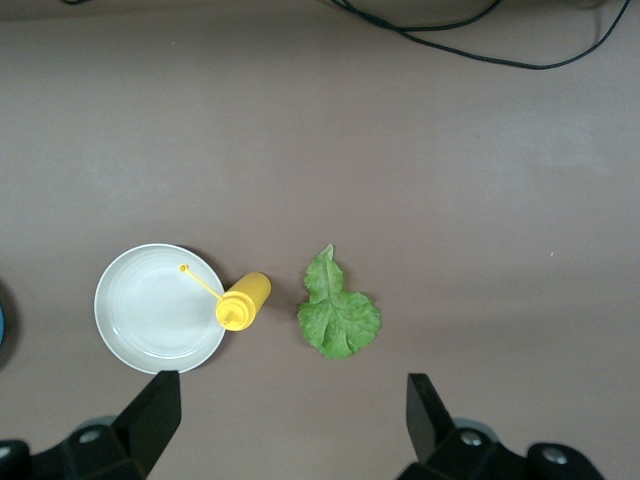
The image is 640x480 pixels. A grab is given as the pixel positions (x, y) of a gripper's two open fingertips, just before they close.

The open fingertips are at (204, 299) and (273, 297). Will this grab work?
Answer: Yes

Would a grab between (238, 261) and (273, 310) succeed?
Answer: No

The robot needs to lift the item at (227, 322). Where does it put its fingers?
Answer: [[218, 287], [261, 324]]

